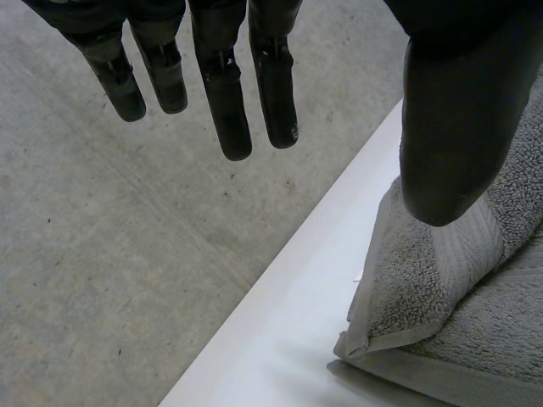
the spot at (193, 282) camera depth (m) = 0.57
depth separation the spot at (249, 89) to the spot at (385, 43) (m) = 0.21
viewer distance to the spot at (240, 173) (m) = 0.65
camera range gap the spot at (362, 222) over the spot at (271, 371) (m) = 0.11
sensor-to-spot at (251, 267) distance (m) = 0.62
